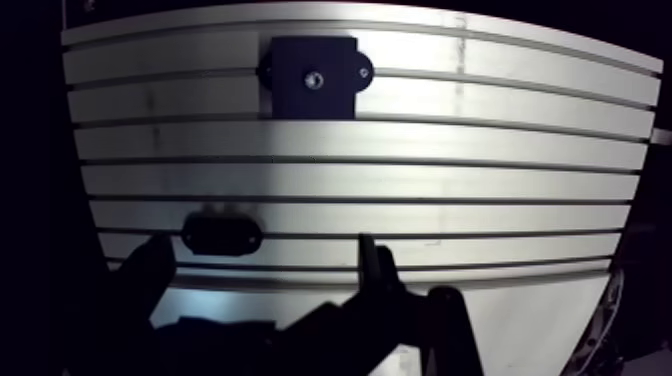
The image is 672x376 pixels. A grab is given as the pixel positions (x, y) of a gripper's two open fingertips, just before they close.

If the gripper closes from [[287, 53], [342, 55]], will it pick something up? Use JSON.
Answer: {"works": false, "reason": "too_narrow"}

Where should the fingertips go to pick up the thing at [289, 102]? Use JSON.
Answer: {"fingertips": [[265, 76], [362, 75]]}

